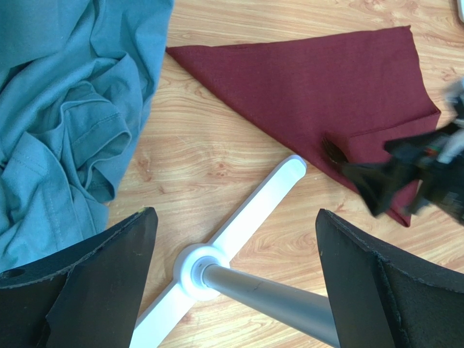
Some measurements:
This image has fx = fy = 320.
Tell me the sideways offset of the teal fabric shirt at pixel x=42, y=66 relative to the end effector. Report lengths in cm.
17.8 left
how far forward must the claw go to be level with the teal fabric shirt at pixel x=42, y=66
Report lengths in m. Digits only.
0.175
